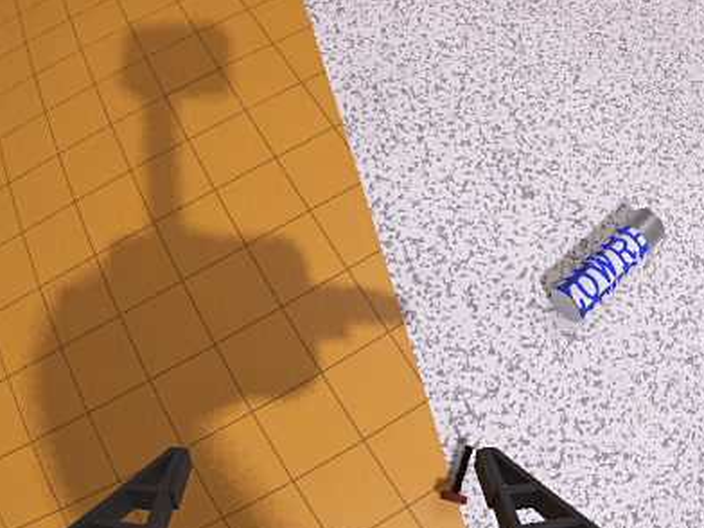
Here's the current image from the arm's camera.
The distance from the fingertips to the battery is 176 millimetres.
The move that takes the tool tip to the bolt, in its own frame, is 53 millimetres to the right, 74 millimetres down and 73 millimetres forward.
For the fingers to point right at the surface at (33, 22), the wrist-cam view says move up.
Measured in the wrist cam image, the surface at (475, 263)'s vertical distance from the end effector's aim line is 2 millimetres up.
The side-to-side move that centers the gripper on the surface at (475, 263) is 70 millimetres to the right.
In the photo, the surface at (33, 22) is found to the left of the gripper.
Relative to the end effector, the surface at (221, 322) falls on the left.
